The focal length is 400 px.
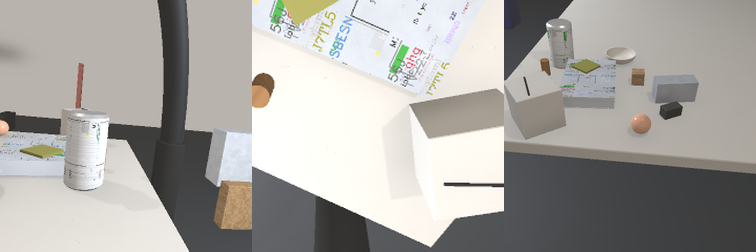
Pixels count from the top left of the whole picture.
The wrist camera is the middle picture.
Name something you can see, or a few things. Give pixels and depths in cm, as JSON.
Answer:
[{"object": "box", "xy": [473, 153], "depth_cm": 36.4}, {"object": "cylinder", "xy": [260, 90], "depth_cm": 36.8}]

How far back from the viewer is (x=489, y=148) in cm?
36.4

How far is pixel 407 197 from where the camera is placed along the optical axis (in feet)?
1.580

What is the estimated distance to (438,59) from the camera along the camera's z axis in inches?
15.45

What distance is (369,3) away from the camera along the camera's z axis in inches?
14.38

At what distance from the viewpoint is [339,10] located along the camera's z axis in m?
0.364
